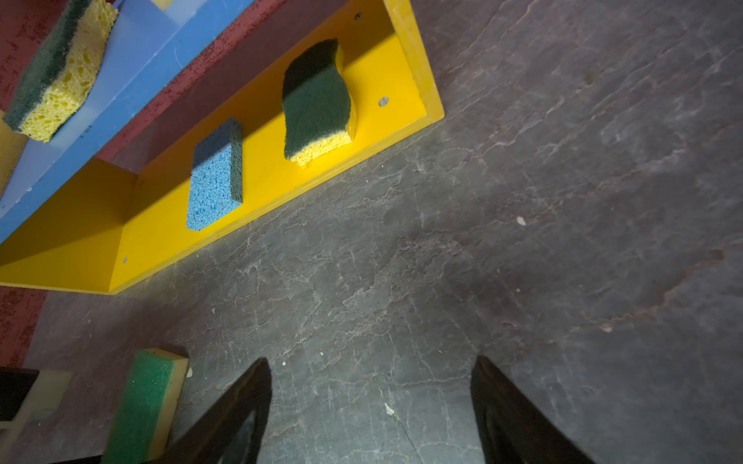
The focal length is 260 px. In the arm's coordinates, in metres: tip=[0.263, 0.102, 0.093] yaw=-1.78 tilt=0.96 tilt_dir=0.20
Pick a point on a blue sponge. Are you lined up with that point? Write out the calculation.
Blue sponge: at (215, 195)
Where the gripper would land if it went straight down: (433, 361)
Offset right in the picture ≈ -0.220 m
Offset up in the picture ≈ 0.147 m
Picture right, in the arm's axes = (cos(yaw), sin(yaw)) = (cos(-1.78), sin(-1.78)) = (-0.208, -0.978)
Picture up, in the arm's axes = (-sin(yaw), cos(yaw)) = (0.978, -0.208)
Move = offset right * picture right + offset up * picture up = -0.220 * (-0.208, -0.978) + 0.147 * (0.978, -0.208) = (0.190, 0.185) m
Target = tip + move = (0.263, 0.102) + (0.190, 0.185) = (0.453, 0.287) m
Length of the move = sqrt(0.190^2 + 0.185^2) = 0.265 m
Lined up (within 0.02 m)? 0.265 >= 0.02, so no
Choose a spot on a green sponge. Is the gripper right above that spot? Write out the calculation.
Green sponge: at (318, 102)
Where the gripper would land if it went straight down: (433, 361)
Offset right in the picture ≈ -0.074 m
Offset up in the picture ≈ 0.194 m
Picture right, in the arm's axes = (cos(yaw), sin(yaw)) = (cos(-1.78), sin(-1.78)) = (-0.208, -0.978)
Picture up, in the arm's axes = (-sin(yaw), cos(yaw)) = (0.978, -0.208)
Move = offset right * picture right + offset up * picture up = -0.074 * (-0.208, -0.978) + 0.194 * (0.978, -0.208) = (0.205, 0.032) m
Target = tip + move = (0.263, 0.102) + (0.205, 0.032) = (0.468, 0.134) m
Length of the move = sqrt(0.205^2 + 0.032^2) = 0.207 m
Lined up (within 0.02 m)? 0.207 >= 0.02, so no
